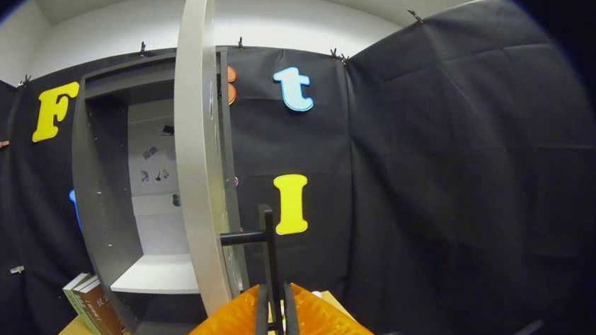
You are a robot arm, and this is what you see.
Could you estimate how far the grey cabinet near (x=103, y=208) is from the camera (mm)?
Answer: roughly 425 millimeters
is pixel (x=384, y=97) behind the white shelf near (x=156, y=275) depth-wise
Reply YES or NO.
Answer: YES
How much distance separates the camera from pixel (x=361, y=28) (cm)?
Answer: roughly 132.8 centimeters
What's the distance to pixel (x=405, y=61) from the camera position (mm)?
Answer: roughly 800 millimeters
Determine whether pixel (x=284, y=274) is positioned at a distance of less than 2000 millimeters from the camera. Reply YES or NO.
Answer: YES
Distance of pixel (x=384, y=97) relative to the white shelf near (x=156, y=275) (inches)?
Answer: roughly 45.0 inches
